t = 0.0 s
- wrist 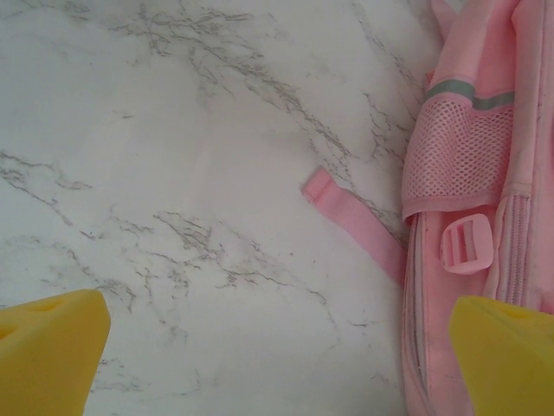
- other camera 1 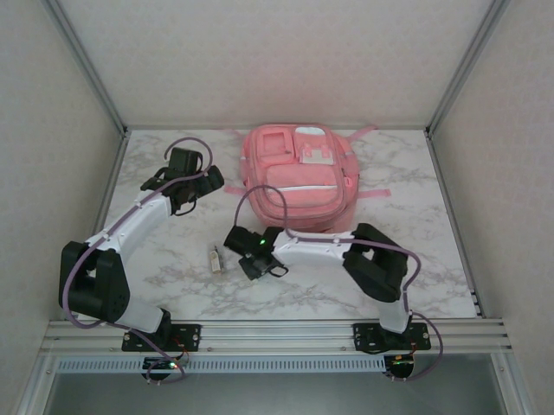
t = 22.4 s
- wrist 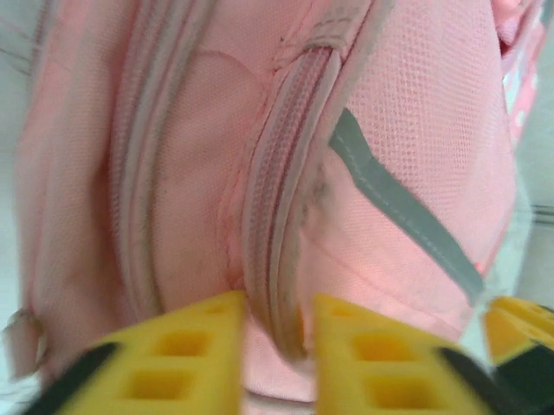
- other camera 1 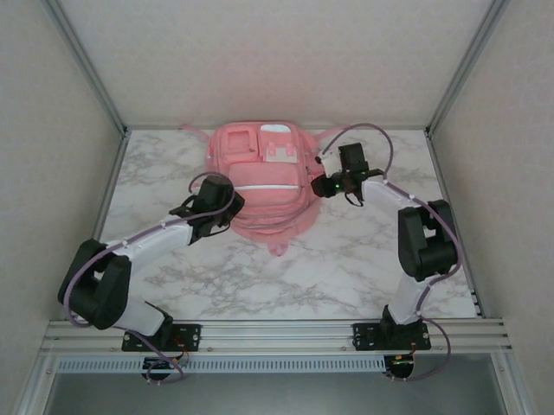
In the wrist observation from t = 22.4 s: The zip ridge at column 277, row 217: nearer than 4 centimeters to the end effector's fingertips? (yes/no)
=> yes
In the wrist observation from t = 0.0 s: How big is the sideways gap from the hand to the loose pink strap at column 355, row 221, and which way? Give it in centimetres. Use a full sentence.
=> The lateral shift required before the jaws line up with the loose pink strap at column 355, row 221 is 6 centimeters right.
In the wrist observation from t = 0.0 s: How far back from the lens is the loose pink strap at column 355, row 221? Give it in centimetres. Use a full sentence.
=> The depth at the loose pink strap at column 355, row 221 is 25 centimeters.
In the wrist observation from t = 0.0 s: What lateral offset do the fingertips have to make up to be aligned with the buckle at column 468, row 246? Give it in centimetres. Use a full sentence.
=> The arm's lateral step to align the jaws with the buckle at column 468, row 246 is 11 centimeters right.
